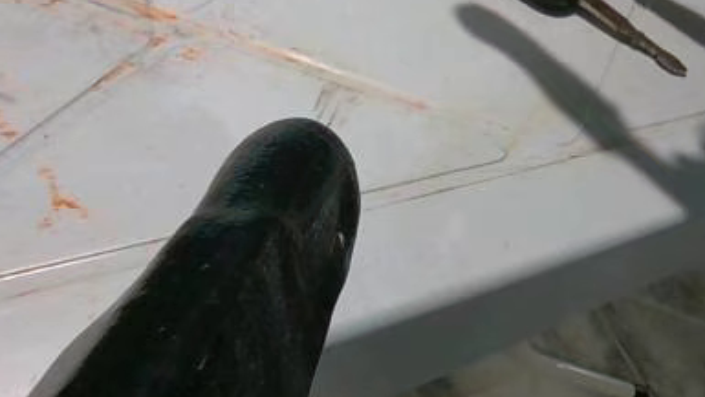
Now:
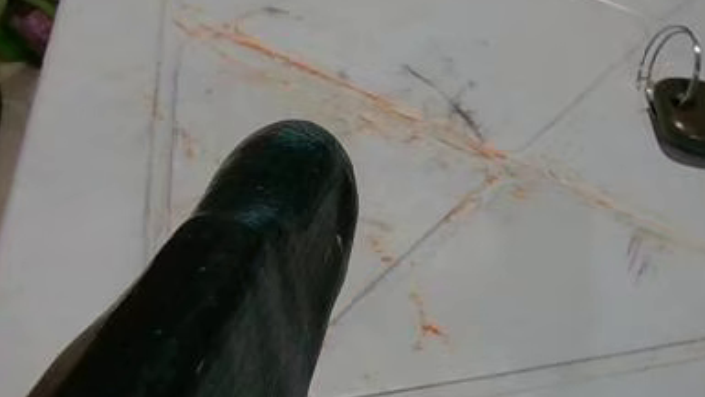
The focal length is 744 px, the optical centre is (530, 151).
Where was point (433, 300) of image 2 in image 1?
[70, 173]
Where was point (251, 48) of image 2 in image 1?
out of view
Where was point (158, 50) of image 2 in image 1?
out of view
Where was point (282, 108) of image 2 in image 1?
out of view
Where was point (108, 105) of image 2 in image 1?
out of view
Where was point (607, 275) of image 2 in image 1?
hidden
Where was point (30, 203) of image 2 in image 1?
out of view
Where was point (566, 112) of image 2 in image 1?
out of view
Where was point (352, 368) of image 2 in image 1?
out of view
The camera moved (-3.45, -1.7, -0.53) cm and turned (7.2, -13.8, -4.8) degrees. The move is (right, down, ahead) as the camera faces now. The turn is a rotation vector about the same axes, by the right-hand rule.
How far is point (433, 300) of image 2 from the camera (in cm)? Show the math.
Match in image 1: (70, 173)
Lens distortion: small
Corrected for the turn = (70, 173) rotated by (-7.2, 13.8, 4.8) degrees = (283, 232)
Parallax in x = 283 − 433 = -150 px
Pixels from centre = 283 − 530 = -247 px
Depth = (focal length × move right − pixels from centre × move ahead) / parallax = (744 × (-3.45) − (-247) × (-0.53)) / (-150) = (-2566.8 − 130.91) / (-150) = -2697.71 / (-150) = 18.0 cm
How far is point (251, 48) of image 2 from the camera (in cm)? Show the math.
Match in image 1: out of view, so can't triangulate
Estimated depth ≈ 23.4 cm
